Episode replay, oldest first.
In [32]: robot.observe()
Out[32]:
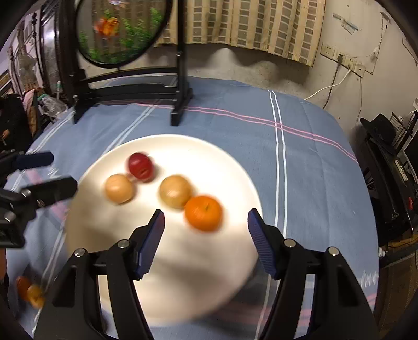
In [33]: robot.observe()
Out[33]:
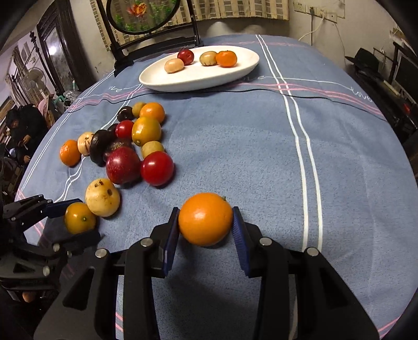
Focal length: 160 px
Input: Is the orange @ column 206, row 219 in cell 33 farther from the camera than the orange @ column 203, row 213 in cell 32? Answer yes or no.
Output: No.
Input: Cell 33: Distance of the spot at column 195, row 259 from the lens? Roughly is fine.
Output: About 11 centimeters.
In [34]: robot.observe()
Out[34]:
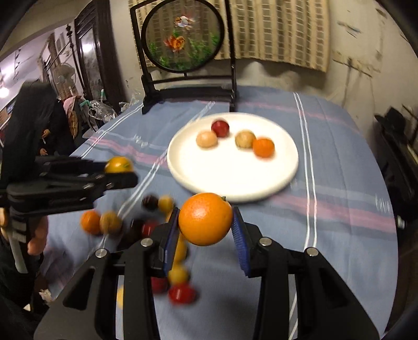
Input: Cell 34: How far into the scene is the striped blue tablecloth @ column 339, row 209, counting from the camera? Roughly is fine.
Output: About 19 centimeters.
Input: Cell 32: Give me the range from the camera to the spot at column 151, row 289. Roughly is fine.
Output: About 13 centimeters.
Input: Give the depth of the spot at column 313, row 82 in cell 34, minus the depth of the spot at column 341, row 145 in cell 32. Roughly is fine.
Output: 50 centimeters.
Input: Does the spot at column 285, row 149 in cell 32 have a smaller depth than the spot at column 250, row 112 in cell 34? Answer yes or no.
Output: Yes.
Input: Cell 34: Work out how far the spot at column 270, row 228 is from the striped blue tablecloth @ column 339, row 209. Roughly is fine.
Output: About 13 centimeters.
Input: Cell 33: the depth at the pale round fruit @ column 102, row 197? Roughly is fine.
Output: About 13 centimeters.
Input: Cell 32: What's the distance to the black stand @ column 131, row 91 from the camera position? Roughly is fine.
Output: About 35 centimeters.
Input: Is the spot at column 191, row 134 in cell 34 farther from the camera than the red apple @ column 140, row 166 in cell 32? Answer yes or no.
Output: Yes.
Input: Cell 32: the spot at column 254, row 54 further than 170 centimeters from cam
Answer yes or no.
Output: No.
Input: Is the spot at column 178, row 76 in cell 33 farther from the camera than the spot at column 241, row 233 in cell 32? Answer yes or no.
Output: Yes.
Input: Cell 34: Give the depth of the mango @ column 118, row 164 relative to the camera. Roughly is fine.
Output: About 16 centimeters.
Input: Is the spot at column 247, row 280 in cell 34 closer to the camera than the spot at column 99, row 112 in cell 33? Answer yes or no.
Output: Yes.
